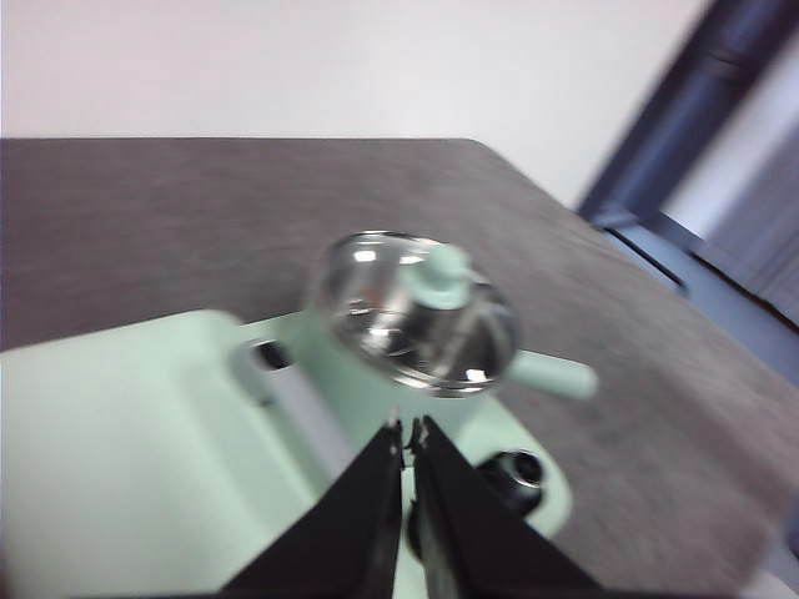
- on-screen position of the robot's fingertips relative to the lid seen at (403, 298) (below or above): Below.
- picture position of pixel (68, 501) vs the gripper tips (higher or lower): Lower.
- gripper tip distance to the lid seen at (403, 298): 296 mm.
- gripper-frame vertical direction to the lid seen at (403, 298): Down.
